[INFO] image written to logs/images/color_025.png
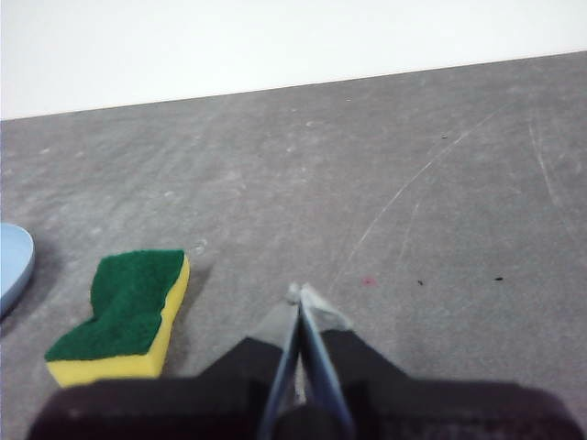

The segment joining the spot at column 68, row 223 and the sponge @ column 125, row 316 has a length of 9.4 inches.
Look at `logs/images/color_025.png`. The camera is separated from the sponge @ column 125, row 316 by 10.6 inches.
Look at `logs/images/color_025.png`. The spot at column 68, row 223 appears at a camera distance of 17.9 inches.
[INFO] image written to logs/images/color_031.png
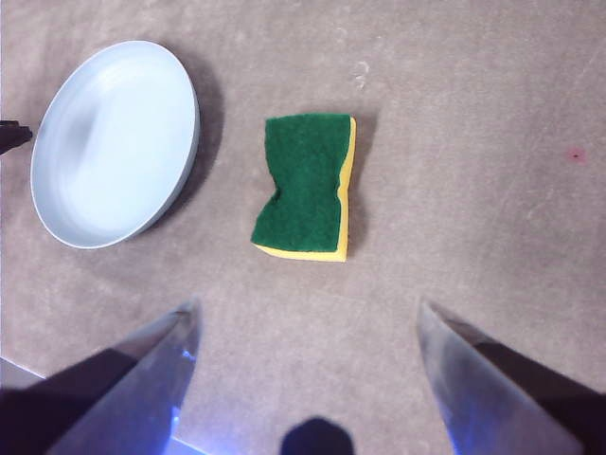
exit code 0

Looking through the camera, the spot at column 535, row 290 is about 10.2 inches away.
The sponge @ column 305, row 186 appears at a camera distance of 11.8 inches.
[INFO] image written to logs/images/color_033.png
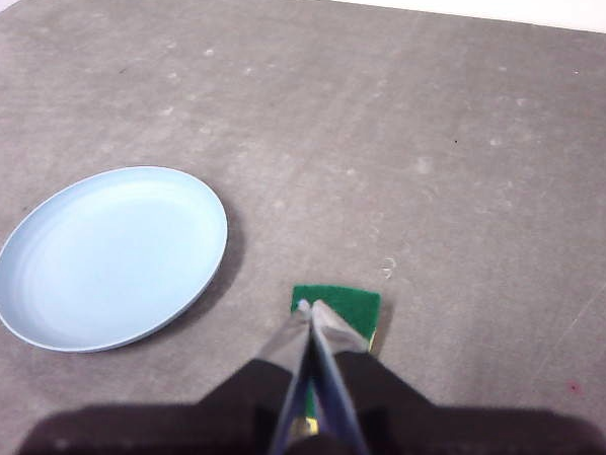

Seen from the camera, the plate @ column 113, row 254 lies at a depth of 16.8 inches.
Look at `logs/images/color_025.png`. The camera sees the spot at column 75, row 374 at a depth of 9.8 inches.
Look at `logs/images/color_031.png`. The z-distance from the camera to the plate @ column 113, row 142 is 16.7 inches.
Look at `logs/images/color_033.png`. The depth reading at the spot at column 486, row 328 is 13.9 inches.
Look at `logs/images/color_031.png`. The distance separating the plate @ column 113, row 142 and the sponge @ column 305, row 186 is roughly 9.3 inches.
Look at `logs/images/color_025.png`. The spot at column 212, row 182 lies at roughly 19.0 inches from the camera.
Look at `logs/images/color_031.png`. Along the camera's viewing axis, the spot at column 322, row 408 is 11.7 inches out.
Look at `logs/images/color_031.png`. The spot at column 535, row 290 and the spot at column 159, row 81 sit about 14.4 inches from each other.
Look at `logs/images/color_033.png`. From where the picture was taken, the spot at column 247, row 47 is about 26.3 inches away.
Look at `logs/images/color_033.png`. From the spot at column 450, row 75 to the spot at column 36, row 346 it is 21.0 inches.
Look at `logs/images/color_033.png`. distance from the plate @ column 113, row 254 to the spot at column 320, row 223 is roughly 7.7 inches
